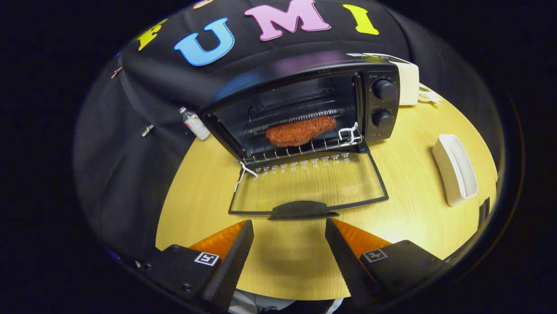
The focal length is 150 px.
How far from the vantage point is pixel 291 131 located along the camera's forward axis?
0.832 feet

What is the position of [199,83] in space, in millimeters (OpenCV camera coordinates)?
(-431, -456, 626)

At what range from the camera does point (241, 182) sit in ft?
1.072

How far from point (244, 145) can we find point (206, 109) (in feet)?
0.441

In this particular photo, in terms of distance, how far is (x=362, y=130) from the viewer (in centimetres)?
23.1

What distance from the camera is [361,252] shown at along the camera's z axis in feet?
0.220

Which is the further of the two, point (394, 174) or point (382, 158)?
point (382, 158)

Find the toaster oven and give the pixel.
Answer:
[304,107]

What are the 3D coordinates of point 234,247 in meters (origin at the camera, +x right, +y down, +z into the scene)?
(-0.034, 0.077, 0.087)

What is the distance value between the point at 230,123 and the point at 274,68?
0.155m

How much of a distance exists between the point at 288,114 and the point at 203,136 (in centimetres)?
39.4

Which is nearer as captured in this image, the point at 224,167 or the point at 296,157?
the point at 296,157

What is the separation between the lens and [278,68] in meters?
0.226

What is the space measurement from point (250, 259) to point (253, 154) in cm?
23.0

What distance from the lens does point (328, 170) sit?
26.1 cm

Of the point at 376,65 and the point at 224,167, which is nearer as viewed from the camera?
the point at 376,65

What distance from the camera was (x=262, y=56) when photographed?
0.568 metres

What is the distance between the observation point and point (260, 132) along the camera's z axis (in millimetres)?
367
